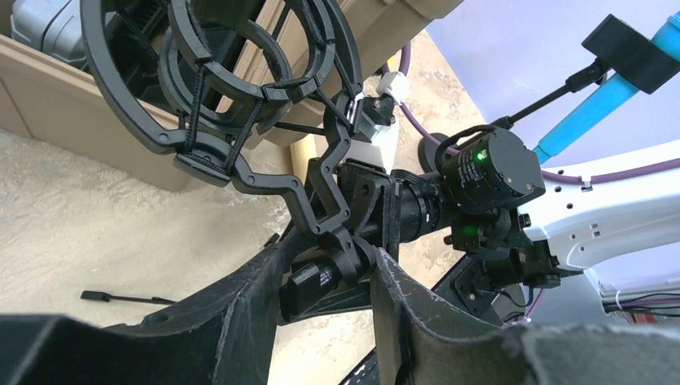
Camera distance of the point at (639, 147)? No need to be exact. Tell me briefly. From the lens, the point at (639, 147) is about 61 centimetres away.
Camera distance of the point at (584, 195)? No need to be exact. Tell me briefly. From the lens, the point at (584, 195) is about 30 centimetres away.
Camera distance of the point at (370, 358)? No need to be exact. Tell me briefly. From the lens, the point at (370, 358) is about 44 centimetres away.
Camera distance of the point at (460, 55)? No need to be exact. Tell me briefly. From the lens, the point at (460, 55) is about 78 centimetres away.
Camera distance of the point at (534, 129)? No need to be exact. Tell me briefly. From the lens, the point at (534, 129) is about 73 centimetres away.
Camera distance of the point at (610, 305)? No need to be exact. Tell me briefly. From the lens, the point at (610, 305) is about 73 centimetres away.
